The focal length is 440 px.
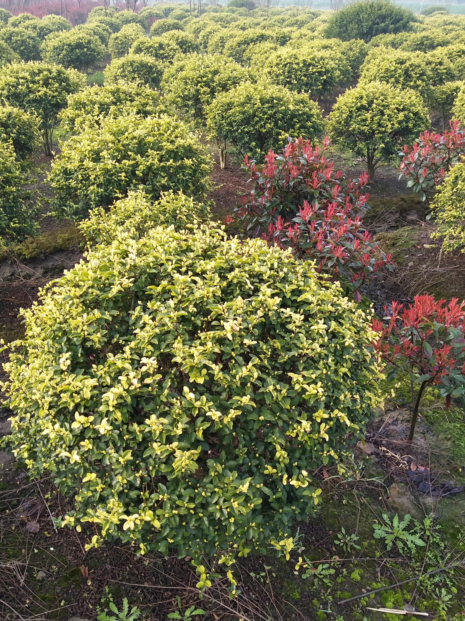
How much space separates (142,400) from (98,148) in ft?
17.5

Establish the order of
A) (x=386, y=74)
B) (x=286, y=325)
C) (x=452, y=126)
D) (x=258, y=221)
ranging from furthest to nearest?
(x=386, y=74), (x=452, y=126), (x=258, y=221), (x=286, y=325)

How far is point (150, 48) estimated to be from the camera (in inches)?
738

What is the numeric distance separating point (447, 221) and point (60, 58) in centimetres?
1840

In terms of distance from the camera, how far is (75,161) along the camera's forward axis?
6831 mm

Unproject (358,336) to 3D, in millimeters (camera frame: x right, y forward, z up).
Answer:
(947, 3294, -202)

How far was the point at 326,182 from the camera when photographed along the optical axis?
6.52m

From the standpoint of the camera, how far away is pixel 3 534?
3.50 m

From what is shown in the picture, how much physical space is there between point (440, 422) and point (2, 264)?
7.22 metres

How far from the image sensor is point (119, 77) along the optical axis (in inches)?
617

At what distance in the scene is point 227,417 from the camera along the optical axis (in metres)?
2.55

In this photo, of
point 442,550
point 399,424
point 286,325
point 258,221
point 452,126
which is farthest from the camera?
point 452,126

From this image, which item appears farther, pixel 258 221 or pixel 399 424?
pixel 258 221

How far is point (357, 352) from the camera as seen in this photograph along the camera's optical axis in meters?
3.16

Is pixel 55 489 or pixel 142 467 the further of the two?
pixel 55 489

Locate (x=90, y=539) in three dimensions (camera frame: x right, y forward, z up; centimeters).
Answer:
(-120, 350, -193)

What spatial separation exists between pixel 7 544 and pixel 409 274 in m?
7.17

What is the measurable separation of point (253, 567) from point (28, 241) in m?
7.08

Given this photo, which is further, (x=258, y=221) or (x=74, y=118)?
(x=74, y=118)

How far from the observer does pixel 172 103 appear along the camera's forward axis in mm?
11998

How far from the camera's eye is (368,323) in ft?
12.7

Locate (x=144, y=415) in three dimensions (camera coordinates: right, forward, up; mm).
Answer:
(-567, 2736, -677)

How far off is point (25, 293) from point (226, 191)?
5846mm
